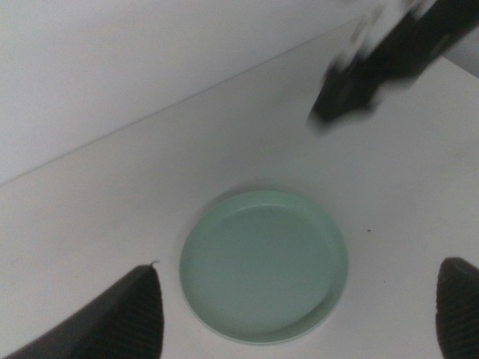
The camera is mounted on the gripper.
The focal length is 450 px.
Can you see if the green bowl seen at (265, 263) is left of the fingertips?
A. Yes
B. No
A
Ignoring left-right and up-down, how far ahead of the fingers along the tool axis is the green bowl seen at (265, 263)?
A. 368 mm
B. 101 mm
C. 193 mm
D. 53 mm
A
